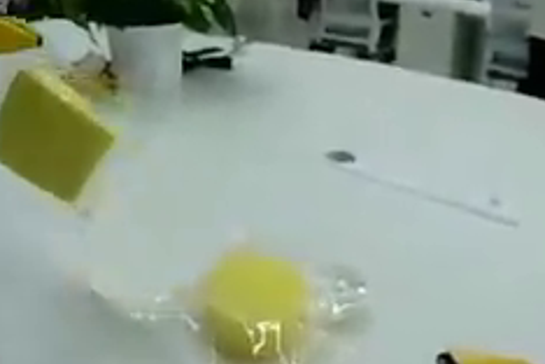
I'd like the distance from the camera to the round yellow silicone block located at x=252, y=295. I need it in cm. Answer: I'd say 32.9 cm.
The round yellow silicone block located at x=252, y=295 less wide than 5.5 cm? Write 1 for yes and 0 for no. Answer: 0
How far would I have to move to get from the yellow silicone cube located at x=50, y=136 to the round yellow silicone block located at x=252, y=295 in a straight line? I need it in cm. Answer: It's about 17.6 cm.
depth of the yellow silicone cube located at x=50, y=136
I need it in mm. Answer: 321 mm, roughly.
